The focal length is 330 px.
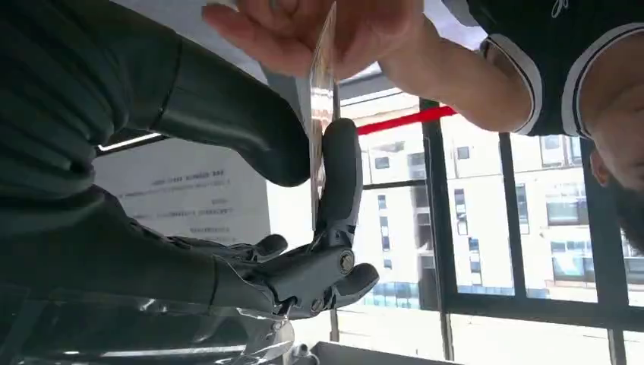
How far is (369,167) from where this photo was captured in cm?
403.9

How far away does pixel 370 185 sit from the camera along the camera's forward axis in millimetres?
4021

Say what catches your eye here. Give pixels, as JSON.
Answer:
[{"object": "card", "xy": [322, 114]}]
